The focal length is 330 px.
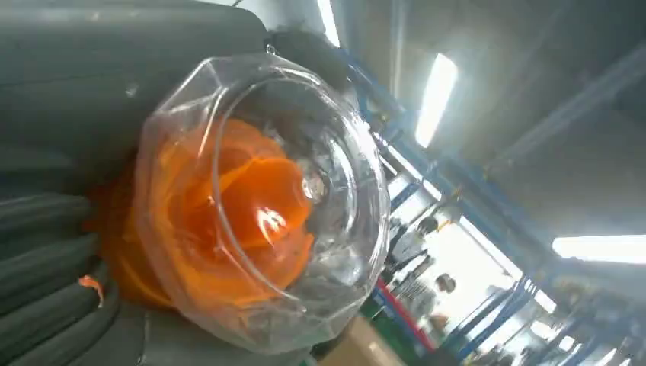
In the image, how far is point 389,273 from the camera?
3.523 meters

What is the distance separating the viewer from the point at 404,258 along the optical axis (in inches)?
139.83
